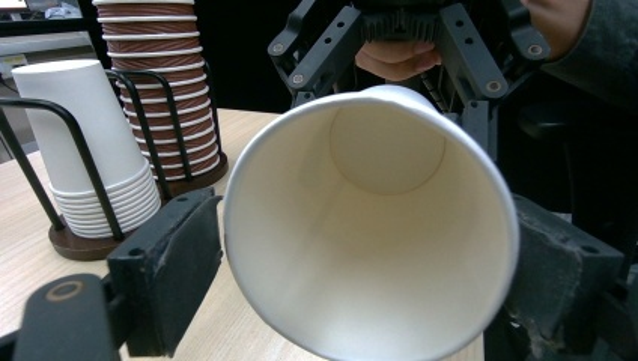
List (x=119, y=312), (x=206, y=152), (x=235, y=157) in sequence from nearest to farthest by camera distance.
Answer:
(x=119, y=312) → (x=206, y=152) → (x=235, y=157)

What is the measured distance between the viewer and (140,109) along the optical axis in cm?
28.2

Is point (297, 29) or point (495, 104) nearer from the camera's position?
point (495, 104)

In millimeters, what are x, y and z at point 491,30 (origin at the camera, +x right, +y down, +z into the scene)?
(75, -66, 142)

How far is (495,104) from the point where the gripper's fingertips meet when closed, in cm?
7.1

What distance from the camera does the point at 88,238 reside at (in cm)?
26.8

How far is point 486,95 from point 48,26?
1.442 meters

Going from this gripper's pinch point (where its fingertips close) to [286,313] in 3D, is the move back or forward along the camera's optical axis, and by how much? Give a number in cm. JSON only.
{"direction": "back", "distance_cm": 2.9}

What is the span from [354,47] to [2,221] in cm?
38.0

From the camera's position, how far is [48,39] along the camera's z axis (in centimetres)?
115.8

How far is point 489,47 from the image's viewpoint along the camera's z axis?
14.3cm

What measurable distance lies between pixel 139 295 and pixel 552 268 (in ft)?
0.265

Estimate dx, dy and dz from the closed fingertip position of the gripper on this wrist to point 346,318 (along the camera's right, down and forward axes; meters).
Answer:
(-0.002, 0.030, -0.025)

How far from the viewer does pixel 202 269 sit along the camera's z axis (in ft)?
0.264

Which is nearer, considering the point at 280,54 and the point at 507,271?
the point at 507,271

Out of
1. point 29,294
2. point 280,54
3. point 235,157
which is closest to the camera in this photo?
point 280,54

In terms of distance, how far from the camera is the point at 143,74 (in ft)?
0.961

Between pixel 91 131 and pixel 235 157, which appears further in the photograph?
pixel 235 157

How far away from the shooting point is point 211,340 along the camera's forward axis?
200 mm

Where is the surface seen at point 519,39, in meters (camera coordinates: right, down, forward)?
(0.081, -0.057, 0.130)

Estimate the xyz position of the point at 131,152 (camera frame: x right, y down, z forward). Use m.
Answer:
(-0.155, -0.023, 0.269)

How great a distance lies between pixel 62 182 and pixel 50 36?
1.293 m

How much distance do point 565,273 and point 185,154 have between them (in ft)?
1.108

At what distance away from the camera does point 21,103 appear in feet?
0.690

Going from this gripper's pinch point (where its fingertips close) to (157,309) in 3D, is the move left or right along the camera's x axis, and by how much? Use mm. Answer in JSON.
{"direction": "left", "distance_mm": 42}

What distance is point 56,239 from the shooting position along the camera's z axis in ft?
0.885

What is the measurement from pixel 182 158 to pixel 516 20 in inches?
12.11
